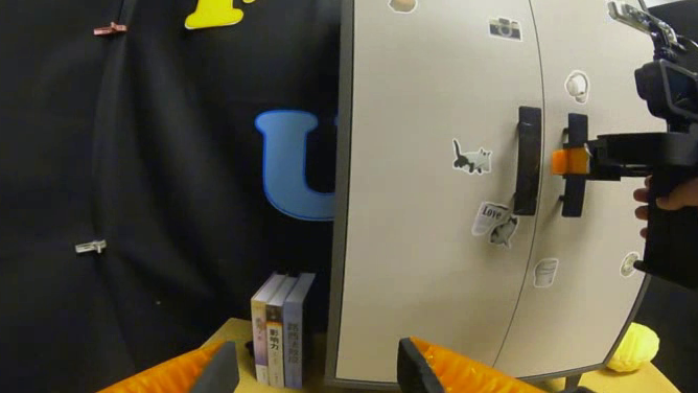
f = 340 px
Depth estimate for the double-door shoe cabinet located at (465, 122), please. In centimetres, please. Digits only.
39.0
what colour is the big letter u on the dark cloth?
blue
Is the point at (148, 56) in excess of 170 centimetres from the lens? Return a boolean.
false
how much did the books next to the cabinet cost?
can't tell from the photo
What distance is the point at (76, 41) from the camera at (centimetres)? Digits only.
57.3
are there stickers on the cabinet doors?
yes, there are several stickers on the doors.
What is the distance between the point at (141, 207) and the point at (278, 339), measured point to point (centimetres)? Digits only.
59.2
